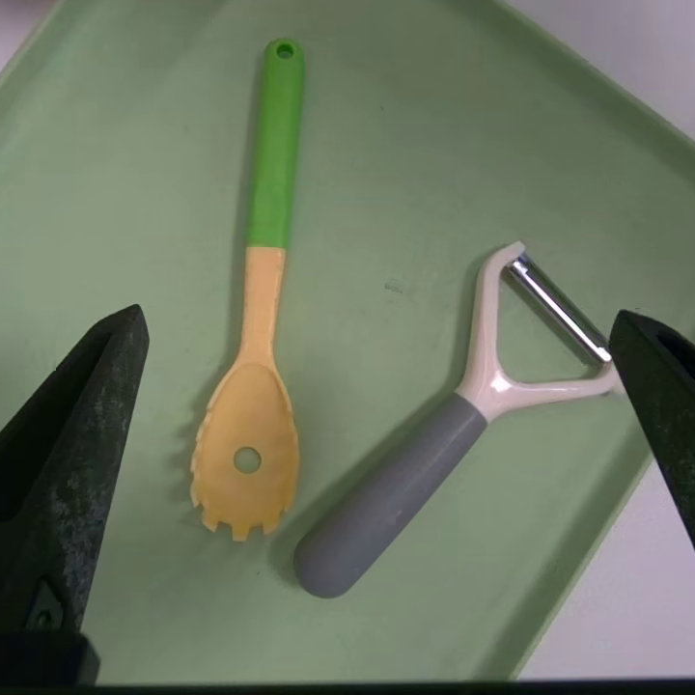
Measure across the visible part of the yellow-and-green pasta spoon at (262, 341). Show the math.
Actual span ≈ 17.1 cm
Opposite edges: (234, 539), (303, 62)
Span in pixels = √((303 − 234)² + (539 − 62)²) = 482 px
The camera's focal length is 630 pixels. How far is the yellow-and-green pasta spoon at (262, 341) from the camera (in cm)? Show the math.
Distance = focal length × actual span / span in pixels = 630 × 17.1 / 482 = 22.4 cm
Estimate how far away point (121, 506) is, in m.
0.22
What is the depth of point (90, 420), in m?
0.09
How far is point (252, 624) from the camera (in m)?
0.23
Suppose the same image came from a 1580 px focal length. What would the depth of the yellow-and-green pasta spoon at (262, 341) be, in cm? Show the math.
Distance = focal length × actual span / span in pixels = 1580 × 17.1 / 482 = 56.1 cm
